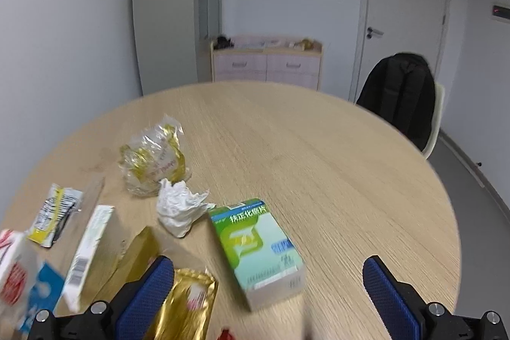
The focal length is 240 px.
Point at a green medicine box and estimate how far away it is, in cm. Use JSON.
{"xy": [257, 251], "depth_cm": 16.7}
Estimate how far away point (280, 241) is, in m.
0.173
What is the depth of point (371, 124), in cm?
45.6
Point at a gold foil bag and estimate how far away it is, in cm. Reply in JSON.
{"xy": [173, 339], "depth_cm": 14.5}
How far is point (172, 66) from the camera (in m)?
1.129
